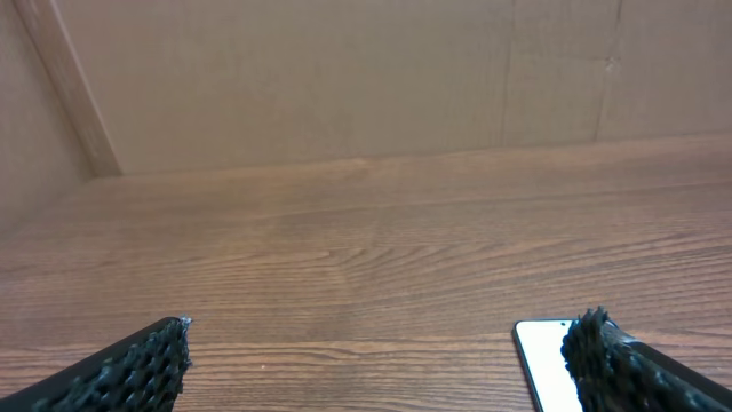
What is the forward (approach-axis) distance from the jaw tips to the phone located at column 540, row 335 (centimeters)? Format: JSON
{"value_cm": 14}
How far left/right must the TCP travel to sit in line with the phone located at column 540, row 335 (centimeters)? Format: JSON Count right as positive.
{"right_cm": 13}
